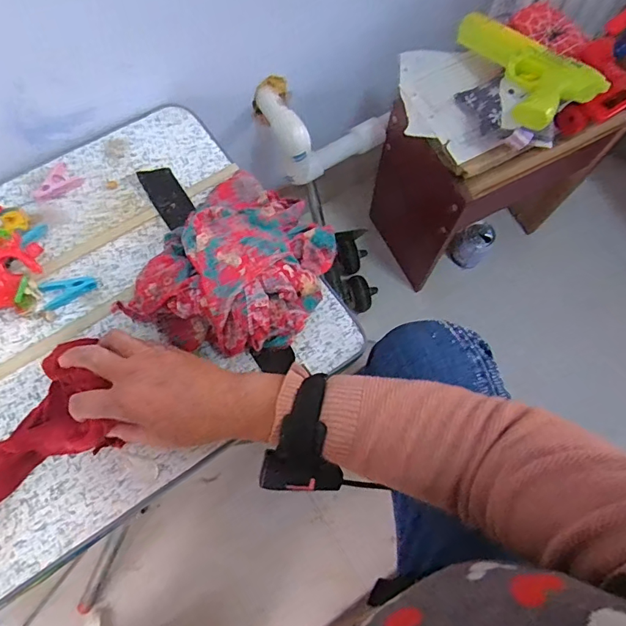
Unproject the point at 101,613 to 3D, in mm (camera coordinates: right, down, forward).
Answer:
(-342, 486, 765)

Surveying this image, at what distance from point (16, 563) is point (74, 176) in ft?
1.279

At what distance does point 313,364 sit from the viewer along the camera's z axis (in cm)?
47.6

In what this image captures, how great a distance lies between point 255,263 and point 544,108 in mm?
372

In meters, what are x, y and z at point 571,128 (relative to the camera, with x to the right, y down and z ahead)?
(0.341, -0.244, 0.625)

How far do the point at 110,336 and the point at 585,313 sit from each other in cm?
109.6

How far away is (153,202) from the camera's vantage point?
1.744ft

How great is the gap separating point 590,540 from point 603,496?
24mm

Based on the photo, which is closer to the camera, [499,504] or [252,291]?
[499,504]

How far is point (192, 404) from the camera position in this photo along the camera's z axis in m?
0.383

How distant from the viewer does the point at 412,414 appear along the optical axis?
362 millimetres

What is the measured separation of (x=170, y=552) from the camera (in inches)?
31.66

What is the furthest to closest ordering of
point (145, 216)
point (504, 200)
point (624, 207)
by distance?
point (624, 207), point (504, 200), point (145, 216)

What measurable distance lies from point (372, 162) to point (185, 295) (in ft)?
2.046

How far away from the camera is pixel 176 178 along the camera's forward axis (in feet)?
1.797

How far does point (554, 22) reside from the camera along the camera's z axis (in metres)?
0.629

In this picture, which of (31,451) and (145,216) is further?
(145,216)

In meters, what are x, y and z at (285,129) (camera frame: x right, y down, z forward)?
(-0.039, -0.259, 0.665)

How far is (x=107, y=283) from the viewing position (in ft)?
1.635

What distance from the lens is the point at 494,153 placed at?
2.023ft

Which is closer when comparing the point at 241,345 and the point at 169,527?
the point at 241,345

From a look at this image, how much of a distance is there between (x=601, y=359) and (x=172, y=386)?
1.149 m

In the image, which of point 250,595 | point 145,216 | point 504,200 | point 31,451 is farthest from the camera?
point 504,200
